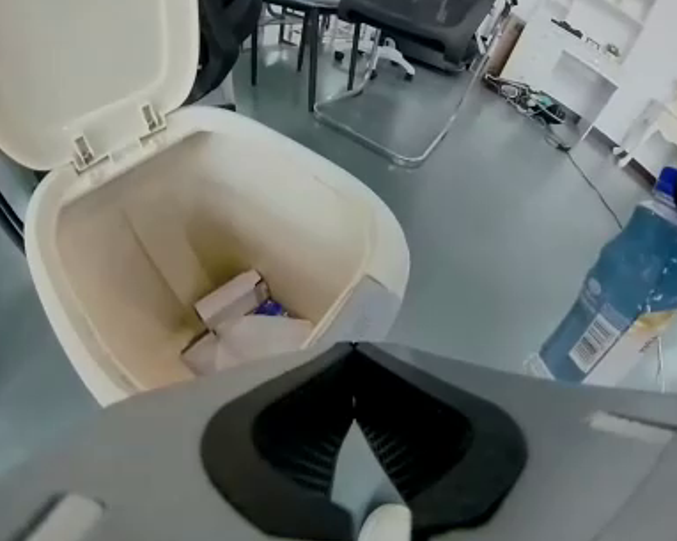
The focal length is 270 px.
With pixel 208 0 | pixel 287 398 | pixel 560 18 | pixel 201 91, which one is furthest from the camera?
pixel 560 18

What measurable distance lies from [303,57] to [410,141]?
0.86 meters

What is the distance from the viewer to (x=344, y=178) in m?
0.20

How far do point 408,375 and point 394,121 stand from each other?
120.4 cm

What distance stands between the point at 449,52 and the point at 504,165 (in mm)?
698

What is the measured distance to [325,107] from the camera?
995mm

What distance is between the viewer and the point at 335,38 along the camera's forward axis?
1439 mm

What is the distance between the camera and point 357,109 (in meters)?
1.04

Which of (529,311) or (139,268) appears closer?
(139,268)

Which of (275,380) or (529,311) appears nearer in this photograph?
(275,380)

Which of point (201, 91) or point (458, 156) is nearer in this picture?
point (201, 91)

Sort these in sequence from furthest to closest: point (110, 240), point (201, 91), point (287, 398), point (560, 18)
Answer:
point (560, 18) → point (201, 91) → point (110, 240) → point (287, 398)

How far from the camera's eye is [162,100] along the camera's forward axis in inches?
7.35

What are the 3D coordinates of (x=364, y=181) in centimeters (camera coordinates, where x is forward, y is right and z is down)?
(80.2, 8.0, -27.6)

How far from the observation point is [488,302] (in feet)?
2.18

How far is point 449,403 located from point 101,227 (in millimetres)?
281

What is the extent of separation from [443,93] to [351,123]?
3.022 feet

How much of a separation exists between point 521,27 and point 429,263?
2602 mm

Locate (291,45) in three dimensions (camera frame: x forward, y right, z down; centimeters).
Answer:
(141.6, -34.6, -152.1)

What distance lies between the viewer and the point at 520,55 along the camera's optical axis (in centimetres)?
158.8

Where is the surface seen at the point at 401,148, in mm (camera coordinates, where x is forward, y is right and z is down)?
(941, 245, -468)

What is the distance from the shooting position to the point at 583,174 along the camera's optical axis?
126.8 centimetres

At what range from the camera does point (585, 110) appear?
175.9 centimetres
